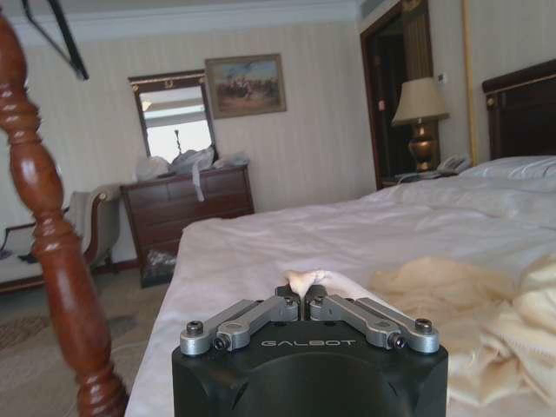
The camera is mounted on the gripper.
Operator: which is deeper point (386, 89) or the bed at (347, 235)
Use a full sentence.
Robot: Given point (386, 89) and the bed at (347, 235), the farther one from the lens is point (386, 89).
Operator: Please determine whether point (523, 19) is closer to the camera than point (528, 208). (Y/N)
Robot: N
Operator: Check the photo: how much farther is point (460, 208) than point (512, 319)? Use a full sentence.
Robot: Compared with point (512, 319), point (460, 208) is farther from the lens by 0.84 m.
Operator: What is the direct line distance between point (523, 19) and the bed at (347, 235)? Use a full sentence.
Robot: distance from point (523, 19) to the bed at (347, 235) is roughly 1.95 m
